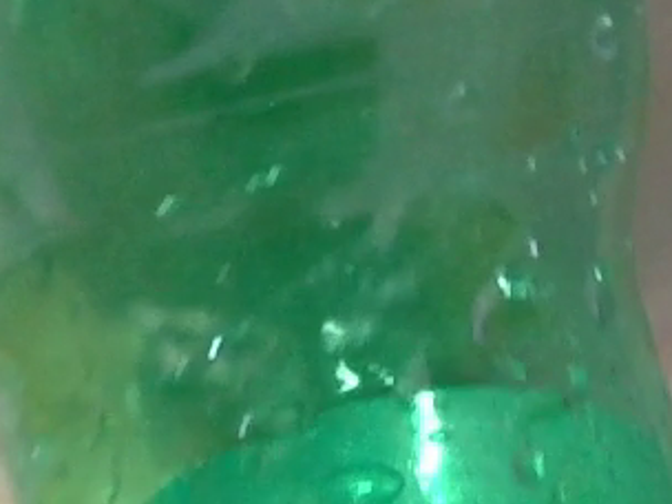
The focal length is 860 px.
What's the camera's distance to the spot at pixel x=228, y=281?
(A) 15.0cm
(B) 5.3cm
(C) 8.9cm
(D) 3.1cm
C

does the camera sit more than 7cm from the spot at pixel x=18, y=219
(A) No
(B) Yes
B

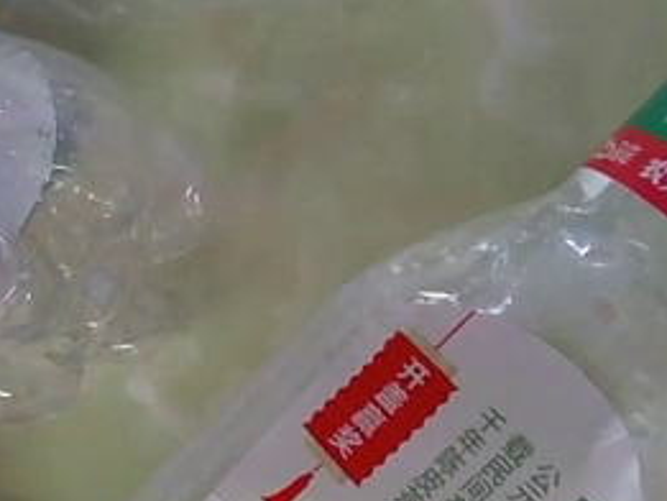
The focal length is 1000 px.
What's the camera's distance to the spot at pixel x=259, y=405?
(A) 8.1cm
(B) 12.9cm
B

does the camera sit more than 30cm from the spot at pixel x=397, y=24
(A) No
(B) Yes
A

